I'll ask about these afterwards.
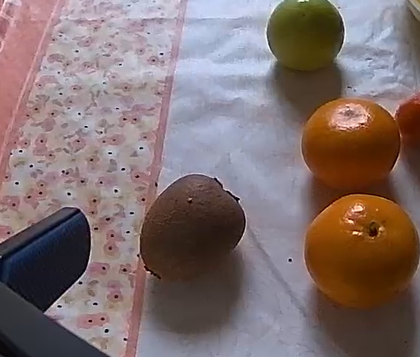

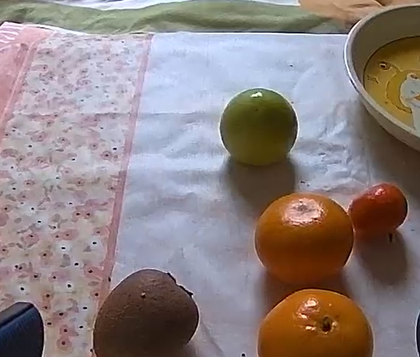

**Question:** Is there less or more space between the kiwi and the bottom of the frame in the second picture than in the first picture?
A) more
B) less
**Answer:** B)

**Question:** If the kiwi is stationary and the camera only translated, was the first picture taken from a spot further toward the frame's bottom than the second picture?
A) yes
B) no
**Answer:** A)

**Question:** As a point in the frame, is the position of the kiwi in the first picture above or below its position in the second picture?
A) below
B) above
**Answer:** B)

